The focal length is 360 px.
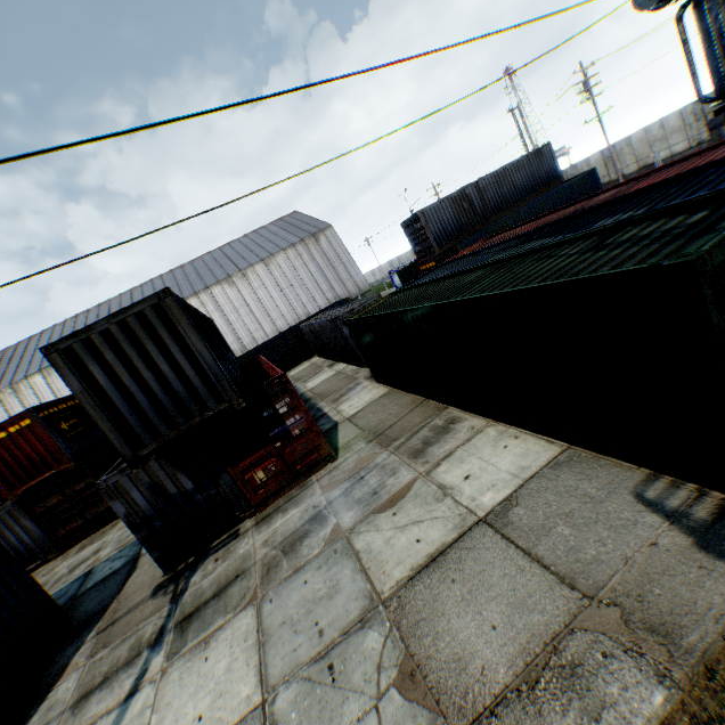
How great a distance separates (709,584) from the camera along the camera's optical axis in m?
3.70

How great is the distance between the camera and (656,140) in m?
28.2

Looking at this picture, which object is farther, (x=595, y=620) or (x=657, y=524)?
(x=657, y=524)

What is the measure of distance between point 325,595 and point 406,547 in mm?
1572

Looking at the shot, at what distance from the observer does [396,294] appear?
49.1 ft

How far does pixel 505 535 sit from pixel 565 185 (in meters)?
25.8

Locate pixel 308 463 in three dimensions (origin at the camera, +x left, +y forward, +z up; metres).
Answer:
(1.55, 10.45, -2.87)

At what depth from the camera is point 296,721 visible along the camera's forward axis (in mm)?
4523

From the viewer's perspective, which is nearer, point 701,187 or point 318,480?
point 701,187

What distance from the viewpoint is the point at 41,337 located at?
149 ft

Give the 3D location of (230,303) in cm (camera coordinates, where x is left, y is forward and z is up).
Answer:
(1557, 4309, 699)

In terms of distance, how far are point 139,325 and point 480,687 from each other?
8.08 metres

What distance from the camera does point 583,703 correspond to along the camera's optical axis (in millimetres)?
3373

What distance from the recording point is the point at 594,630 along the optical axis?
3.83 metres

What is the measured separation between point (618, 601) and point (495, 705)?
5.57 ft

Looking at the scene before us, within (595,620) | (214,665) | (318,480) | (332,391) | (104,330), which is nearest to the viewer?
(595,620)

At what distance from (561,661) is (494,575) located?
4.13ft

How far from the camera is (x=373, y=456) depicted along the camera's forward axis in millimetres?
9745

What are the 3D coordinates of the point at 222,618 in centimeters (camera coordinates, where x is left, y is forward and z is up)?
(264, 692, -483)

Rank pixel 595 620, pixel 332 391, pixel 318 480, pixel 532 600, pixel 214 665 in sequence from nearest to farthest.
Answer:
pixel 595 620, pixel 532 600, pixel 214 665, pixel 318 480, pixel 332 391

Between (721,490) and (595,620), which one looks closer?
(595,620)

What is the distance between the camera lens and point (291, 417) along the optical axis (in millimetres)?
10225

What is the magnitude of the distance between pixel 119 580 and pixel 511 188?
96.9 ft
